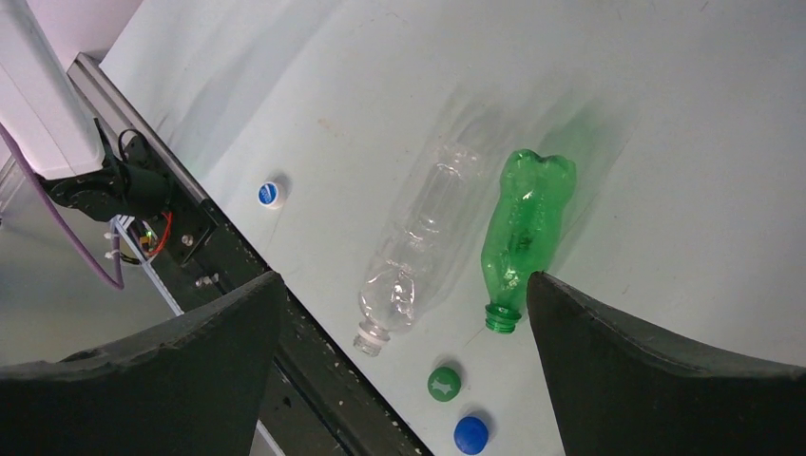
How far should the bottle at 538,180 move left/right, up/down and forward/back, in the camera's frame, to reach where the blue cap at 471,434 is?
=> left 0.046 m, down 0.225 m and forward 0.041 m
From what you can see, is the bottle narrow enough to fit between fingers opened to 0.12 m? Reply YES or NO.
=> YES
